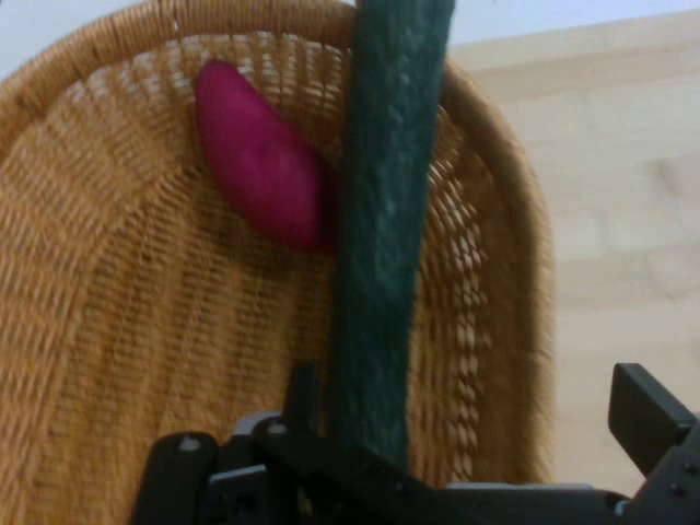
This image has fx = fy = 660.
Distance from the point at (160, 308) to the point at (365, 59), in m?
In the real scene, the point at (365, 59) and the point at (160, 308) are separated by 0.158 m, point to point.
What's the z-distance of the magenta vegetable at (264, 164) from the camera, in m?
The distance from the camera to the magenta vegetable at (264, 164) is 0.304 m.
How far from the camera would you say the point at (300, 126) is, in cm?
The point at (300, 126) lies at roughly 35.4 cm from the camera.
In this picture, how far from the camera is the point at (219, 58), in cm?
The distance between the lens and the point at (219, 58) is 33.2 cm.
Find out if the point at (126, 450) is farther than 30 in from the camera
No
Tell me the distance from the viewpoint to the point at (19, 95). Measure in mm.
The distance from the camera to the point at (19, 95) is 298 mm.
